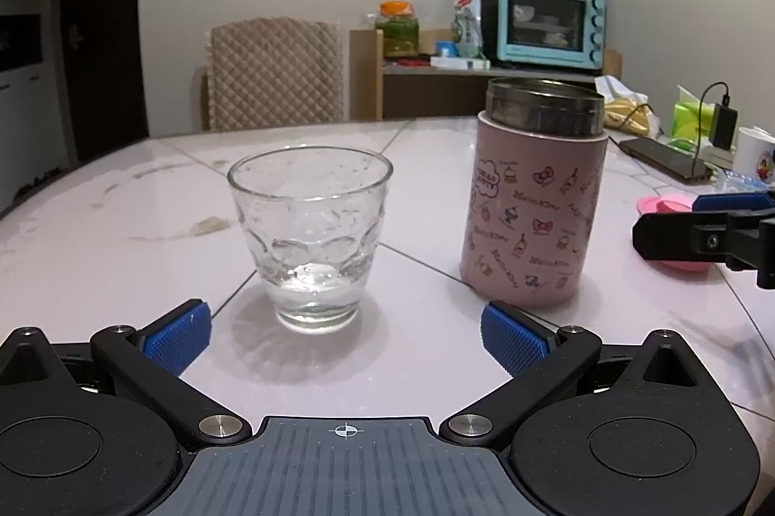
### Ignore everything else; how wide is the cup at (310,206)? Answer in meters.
roughly 0.071 meters

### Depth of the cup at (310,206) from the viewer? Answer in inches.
roughly 7.5 inches

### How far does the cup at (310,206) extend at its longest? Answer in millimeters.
roughly 108 millimeters

